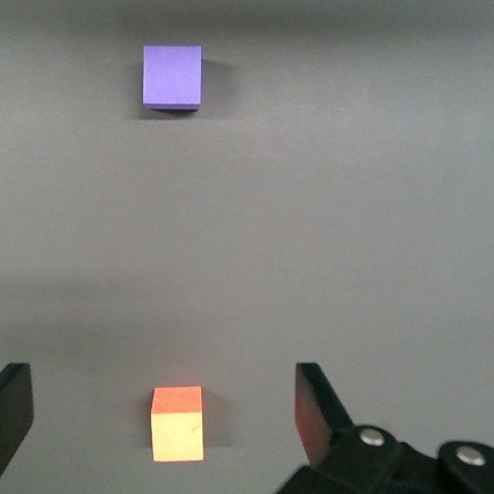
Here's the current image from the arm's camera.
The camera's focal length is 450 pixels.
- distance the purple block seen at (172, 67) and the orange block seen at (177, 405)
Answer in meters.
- 0.394 metres
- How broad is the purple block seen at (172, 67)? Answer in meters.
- 0.060 metres
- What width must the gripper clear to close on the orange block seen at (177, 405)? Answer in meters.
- 0.060 metres
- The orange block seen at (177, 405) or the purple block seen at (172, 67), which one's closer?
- the purple block
